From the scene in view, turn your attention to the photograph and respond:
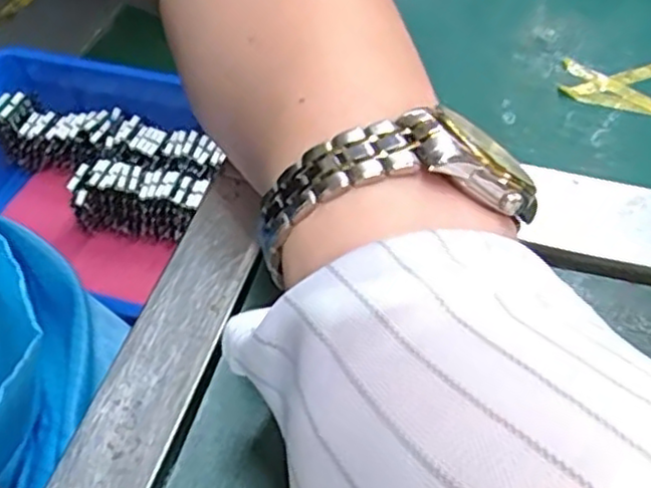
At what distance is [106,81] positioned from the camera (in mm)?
1220

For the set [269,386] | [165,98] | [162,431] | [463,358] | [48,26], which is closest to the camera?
[463,358]

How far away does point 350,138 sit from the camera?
15.2 centimetres

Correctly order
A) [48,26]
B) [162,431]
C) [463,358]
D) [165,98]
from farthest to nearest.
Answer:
[48,26], [165,98], [162,431], [463,358]

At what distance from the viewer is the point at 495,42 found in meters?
0.269

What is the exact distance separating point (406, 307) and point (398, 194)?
0.032 meters

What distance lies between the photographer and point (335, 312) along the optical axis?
126 millimetres

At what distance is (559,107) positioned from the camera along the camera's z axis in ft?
0.796

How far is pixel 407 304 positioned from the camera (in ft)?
0.397

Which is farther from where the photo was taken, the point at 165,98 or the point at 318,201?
the point at 165,98

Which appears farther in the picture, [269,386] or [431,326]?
[269,386]

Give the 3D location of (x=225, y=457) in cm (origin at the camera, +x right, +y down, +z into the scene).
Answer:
(-2.5, 5.4, 18.2)

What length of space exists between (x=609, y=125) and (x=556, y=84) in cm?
2.5

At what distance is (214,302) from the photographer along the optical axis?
20.3cm

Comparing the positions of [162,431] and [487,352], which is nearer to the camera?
[487,352]

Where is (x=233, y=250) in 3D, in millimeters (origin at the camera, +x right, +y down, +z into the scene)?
(-27, 2, 213)

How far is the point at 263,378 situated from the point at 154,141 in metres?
1.092

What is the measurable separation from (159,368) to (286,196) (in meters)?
0.070

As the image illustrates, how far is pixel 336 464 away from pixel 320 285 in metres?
0.033

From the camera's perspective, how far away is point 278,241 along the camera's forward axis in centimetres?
15.3

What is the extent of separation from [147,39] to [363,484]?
160.4 cm

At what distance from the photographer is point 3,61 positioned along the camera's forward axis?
1.231 m

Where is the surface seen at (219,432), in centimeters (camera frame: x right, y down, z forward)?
(-2.7, 4.8, 18.5)
